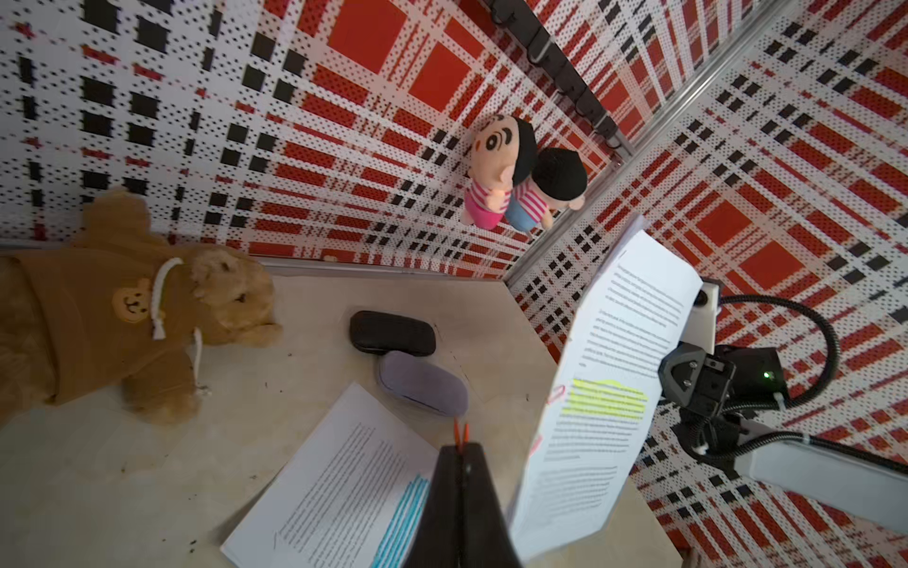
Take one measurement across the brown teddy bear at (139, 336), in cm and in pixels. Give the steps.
True span ≈ 19.5 cm
Edges: (138, 197), (141, 415)
Span in pixels = sqrt((141 - 138)^2 + (415 - 197)^2) = 218 px
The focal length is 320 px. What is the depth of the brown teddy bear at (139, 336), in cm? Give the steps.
Depth = focal length * true span / span in pixels = 320 * 19.5 / 218 = 28.6 cm
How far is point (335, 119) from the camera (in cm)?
42.2
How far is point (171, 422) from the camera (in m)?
0.305
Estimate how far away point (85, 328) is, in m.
0.254
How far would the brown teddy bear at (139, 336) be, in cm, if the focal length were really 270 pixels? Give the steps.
Depth = focal length * true span / span in pixels = 270 * 19.5 / 218 = 24.2 cm
